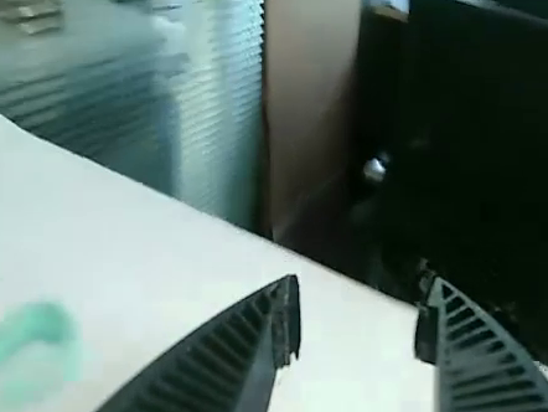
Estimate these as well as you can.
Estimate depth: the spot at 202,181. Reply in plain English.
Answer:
That's 44.7 in.
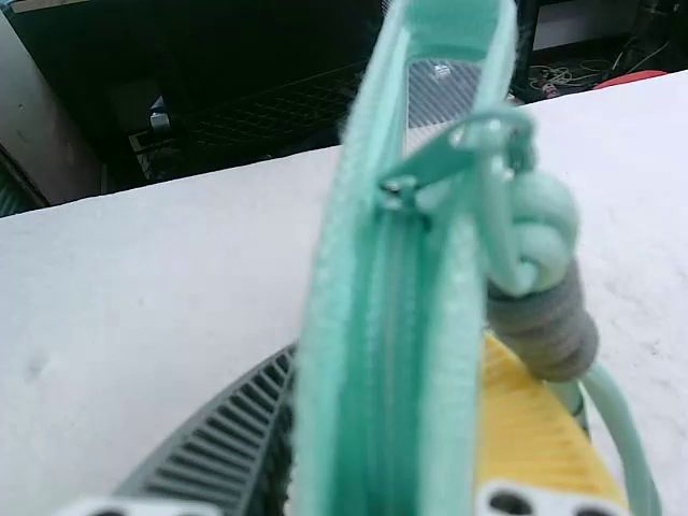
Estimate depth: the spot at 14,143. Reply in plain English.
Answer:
That's 34.6 in.
